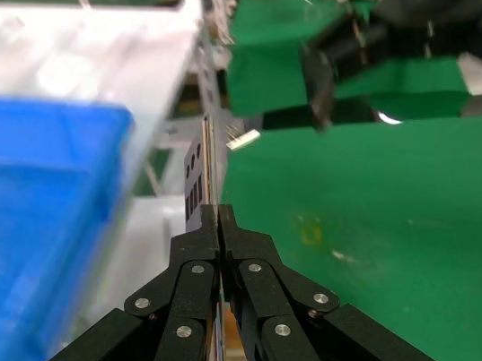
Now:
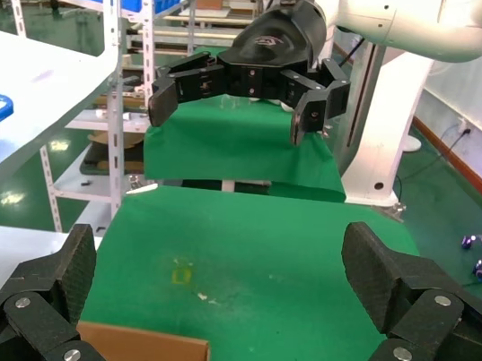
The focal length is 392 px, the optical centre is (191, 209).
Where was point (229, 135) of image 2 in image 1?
hidden
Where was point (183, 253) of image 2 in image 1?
[306, 209]
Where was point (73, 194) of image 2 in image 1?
[159, 145]
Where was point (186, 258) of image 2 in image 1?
[311, 213]
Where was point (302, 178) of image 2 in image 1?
[413, 85]
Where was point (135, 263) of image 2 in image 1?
[259, 227]
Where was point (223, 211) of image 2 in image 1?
[338, 152]
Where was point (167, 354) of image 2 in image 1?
hidden
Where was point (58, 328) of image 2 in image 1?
on the gripper
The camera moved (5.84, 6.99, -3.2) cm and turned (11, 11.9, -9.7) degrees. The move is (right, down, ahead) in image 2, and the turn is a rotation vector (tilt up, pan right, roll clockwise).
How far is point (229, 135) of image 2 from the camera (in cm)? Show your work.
In image 1: hidden, so can't triangulate
Estimated depth ≈ 136.7 cm
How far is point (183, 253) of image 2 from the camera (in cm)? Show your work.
In image 1: (306, 209)
Lens distortion: small
With the camera's turn undone = (306, 209) rotated by (-11, -11.9, 9.7) degrees = (215, 296)
Shift in y = 296 - 253 = 43 px
Pixels from centre = 296 - 209 = 87 px
Depth = (focal length * move down - pixels from centre * move ahead) / shift = (392 * 6.99 - 87 * (-3.2)) / 43 = (2740.08 - (-278.4)) / 43 = 3018.48 / 43 = 70.2 cm
